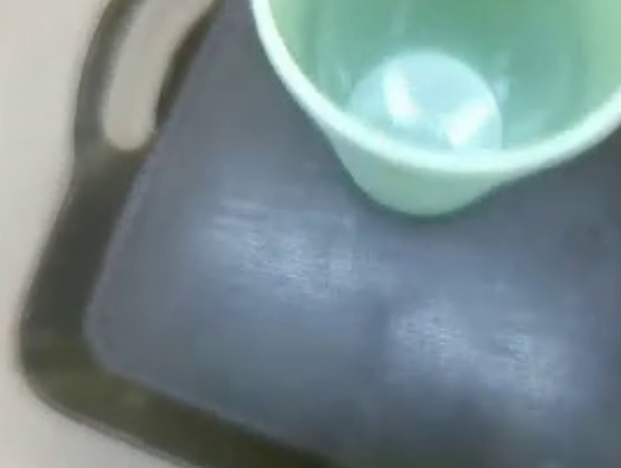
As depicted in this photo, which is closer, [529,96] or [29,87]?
[529,96]

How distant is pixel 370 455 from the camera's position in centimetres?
31.7

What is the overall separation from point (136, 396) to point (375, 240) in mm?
110

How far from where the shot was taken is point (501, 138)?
31.9 centimetres

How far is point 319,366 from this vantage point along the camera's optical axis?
321 millimetres

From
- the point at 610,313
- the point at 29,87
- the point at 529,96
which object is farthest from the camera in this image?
the point at 29,87

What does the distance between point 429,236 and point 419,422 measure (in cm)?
7.2

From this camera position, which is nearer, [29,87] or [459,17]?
[459,17]

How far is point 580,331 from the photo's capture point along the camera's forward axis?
0.315 metres

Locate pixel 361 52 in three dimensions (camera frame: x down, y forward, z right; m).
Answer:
(-0.065, 0.298, 0.017)

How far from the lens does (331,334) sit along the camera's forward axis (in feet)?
1.057

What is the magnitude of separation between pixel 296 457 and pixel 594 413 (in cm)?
11.8

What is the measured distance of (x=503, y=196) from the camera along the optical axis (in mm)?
322

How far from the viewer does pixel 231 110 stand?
33.2 centimetres

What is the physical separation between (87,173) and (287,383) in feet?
0.363

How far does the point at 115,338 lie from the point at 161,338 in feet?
0.063

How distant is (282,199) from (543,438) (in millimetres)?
138

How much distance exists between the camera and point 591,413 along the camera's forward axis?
31.2cm

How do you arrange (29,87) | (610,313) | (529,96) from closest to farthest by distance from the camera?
(529,96) < (610,313) < (29,87)

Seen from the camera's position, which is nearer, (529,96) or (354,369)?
(529,96)

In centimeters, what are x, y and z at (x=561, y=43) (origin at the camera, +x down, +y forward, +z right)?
(-5.6, 23.4, 7.1)

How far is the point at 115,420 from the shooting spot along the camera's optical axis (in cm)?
30.7

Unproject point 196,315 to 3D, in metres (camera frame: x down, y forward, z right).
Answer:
(0.031, 0.327, -0.045)
